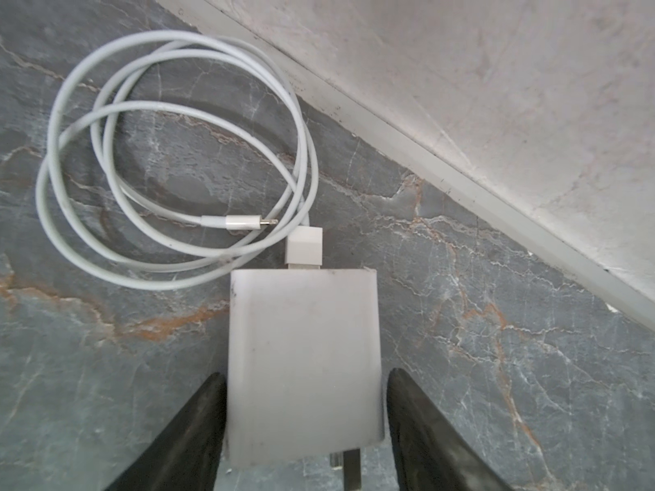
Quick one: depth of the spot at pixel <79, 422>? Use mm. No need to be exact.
86 millimetres
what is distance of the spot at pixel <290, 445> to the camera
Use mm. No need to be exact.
83 millimetres
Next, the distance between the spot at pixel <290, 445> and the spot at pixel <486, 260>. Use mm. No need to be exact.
123 millimetres
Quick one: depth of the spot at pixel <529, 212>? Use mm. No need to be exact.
171 millimetres
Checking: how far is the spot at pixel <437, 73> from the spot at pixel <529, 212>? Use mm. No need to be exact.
100 millimetres
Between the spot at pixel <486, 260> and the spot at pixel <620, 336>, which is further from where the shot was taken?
The spot at pixel <620, 336>
